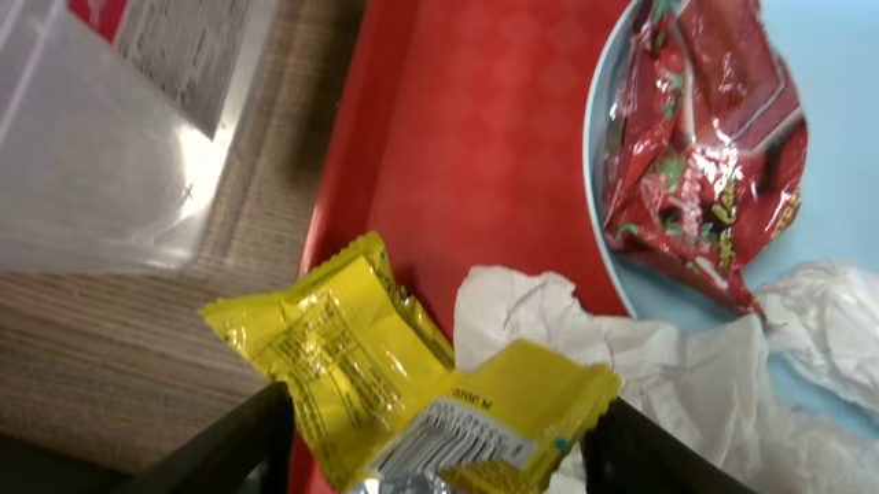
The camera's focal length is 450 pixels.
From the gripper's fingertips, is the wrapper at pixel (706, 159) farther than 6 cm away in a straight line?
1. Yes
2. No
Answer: 1.
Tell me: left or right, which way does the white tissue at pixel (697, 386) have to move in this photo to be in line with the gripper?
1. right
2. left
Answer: 2.
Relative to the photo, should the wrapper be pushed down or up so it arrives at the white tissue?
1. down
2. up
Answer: 1.
